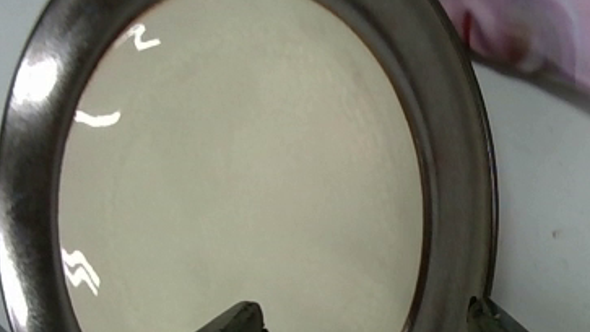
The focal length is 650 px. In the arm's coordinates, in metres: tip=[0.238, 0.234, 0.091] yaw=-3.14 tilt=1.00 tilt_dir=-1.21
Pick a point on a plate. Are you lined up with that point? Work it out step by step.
Plate: at (449, 227)
Spot straight below the gripper: (443, 299)
Gap right in the picture: about 0.004 m
Gap up in the picture: about 0.021 m
Picture right, in the arm's axes = (cos(yaw), sin(yaw)) = (cos(-3.14), sin(-3.14)) = (-1.000, -0.002)
Picture up, in the arm's axes = (-sin(yaw), cos(yaw)) = (0.002, -1.000)
Move = gap right * picture right + gap up * picture up = 0.004 * (-1.000, -0.002) + 0.021 * (0.002, -1.000) = (-0.004, -0.021) m
Goal = tip + move = (0.238, 0.234) + (-0.004, -0.021) = (0.234, 0.213) m
Length of the move = sqrt((-0.004)^2 + (-0.021)^2) = 0.021 m
Lined up (within 0.02 m)? 0.021 >= 0.02, so no
